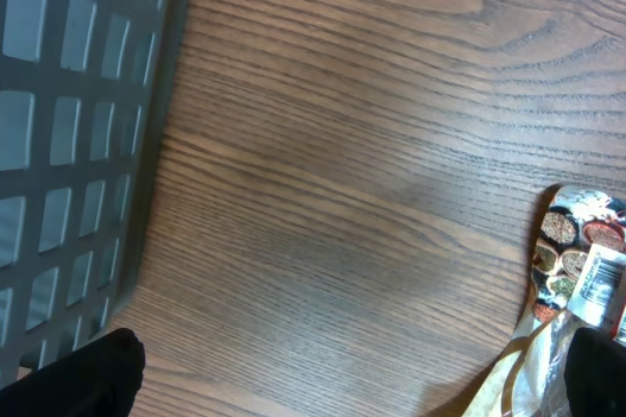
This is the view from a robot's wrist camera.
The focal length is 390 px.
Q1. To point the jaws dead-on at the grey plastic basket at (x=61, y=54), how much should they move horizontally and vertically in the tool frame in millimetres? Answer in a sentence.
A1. For a straight-on approach to the grey plastic basket, shift the end effector 99 mm left and 64 mm up.

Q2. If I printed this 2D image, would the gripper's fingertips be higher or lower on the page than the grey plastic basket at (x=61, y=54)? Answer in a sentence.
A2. The gripper's fingertips are lower in the 2D image.

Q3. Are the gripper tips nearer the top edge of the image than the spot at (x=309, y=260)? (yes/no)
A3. No.

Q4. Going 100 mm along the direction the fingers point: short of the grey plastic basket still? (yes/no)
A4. no

